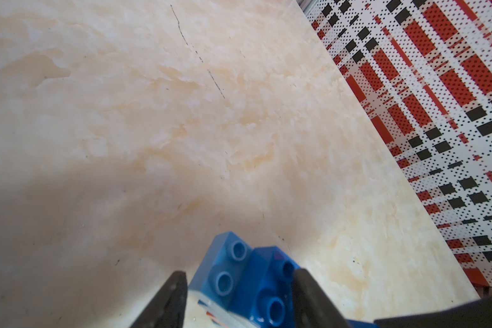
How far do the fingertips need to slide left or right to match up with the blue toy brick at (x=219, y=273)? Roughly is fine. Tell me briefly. Estimate: 1 cm to the left.
